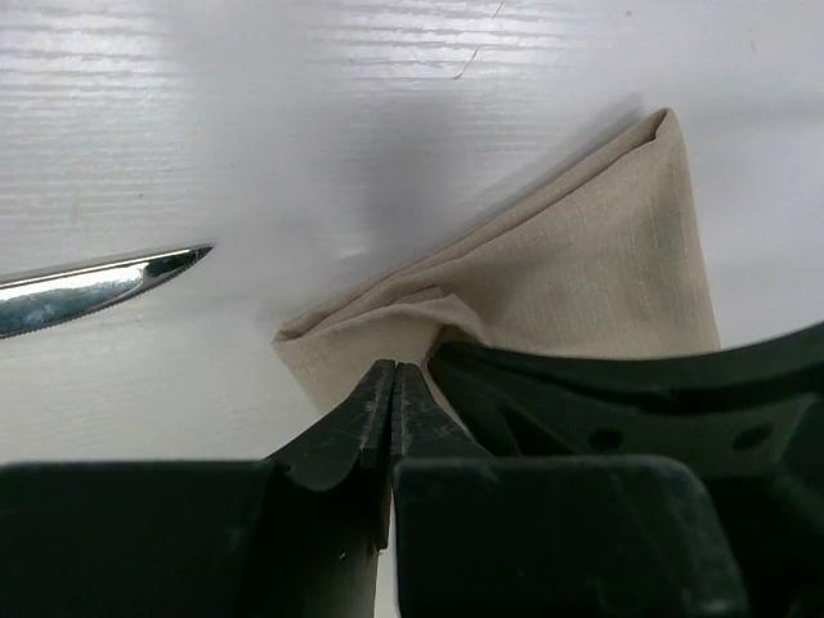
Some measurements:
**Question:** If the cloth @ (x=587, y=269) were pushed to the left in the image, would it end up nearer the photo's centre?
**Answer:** yes

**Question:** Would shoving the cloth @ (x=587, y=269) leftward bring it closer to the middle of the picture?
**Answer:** yes

